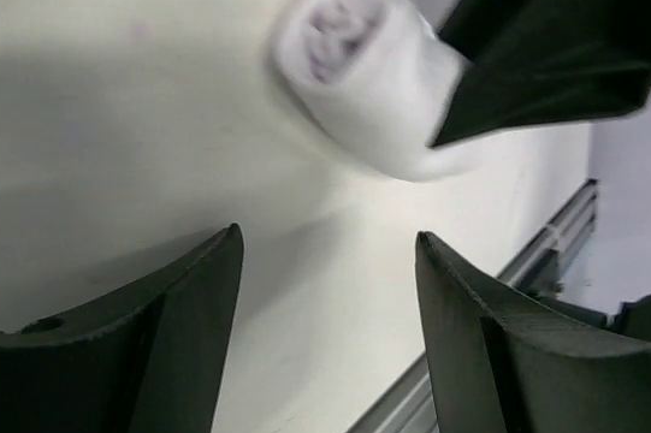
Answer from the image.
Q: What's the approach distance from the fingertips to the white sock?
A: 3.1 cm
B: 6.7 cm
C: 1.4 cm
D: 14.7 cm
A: A: 3.1 cm
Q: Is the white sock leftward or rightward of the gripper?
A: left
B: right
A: B: right
